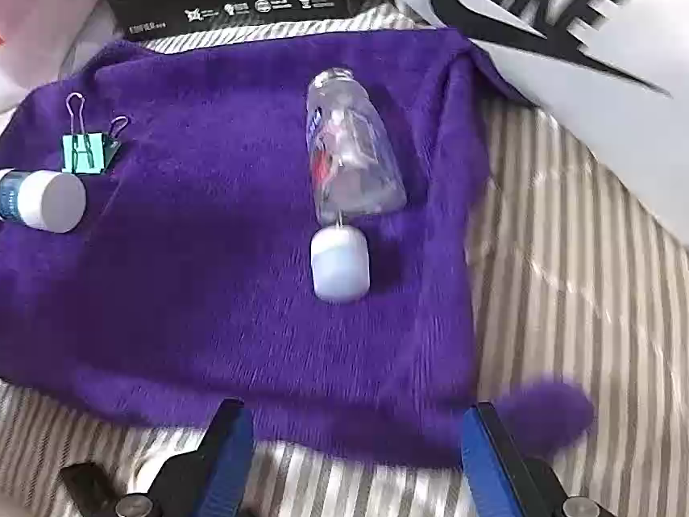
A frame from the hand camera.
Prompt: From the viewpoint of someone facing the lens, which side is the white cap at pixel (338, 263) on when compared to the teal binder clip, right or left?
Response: Left.

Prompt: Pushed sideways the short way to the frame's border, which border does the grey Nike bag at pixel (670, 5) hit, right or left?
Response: Right.

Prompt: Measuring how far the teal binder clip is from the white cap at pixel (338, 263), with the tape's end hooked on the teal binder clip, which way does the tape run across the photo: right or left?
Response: Right.

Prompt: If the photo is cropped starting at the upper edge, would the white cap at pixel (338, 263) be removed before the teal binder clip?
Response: No.

